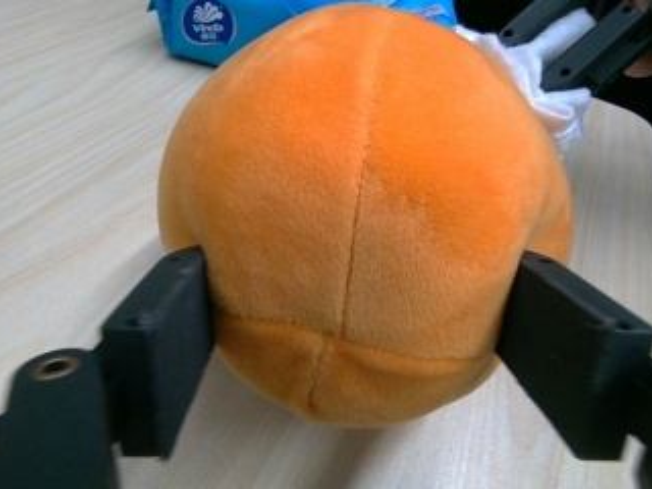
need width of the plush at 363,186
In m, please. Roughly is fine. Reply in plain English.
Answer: Width-wise, the plush at 363,186 comes in at 0.07 m.
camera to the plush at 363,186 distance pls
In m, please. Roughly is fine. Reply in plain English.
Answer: The estimated depth of the plush at 363,186 from the camera is 0.08 m.
